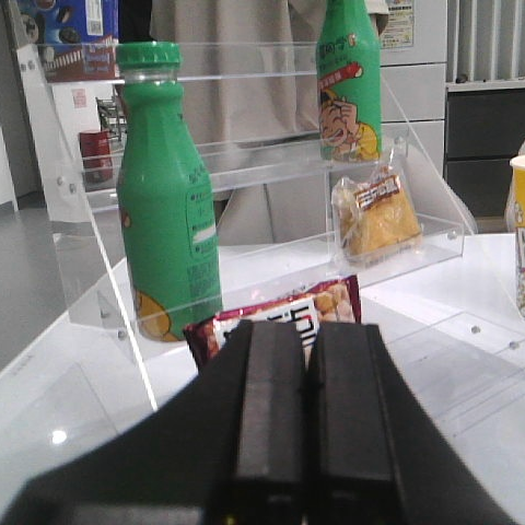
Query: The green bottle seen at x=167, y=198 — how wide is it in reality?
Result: 6.1 cm
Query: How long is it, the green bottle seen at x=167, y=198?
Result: 20.1 cm
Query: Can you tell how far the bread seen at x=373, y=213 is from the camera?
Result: 49.5 cm
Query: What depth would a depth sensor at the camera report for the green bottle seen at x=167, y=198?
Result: 35.9 cm
